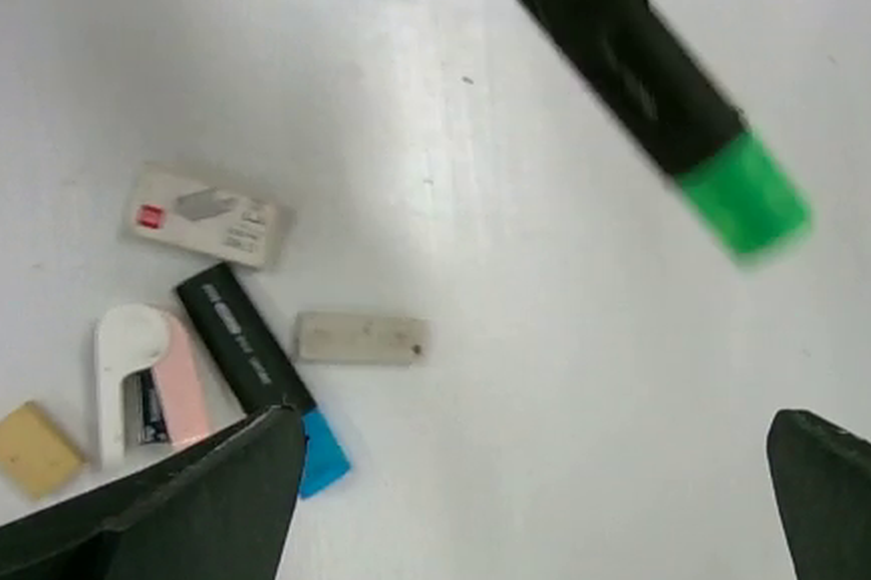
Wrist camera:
gap fingertips the beige eraser at x=27, y=446 (mm) ... 245
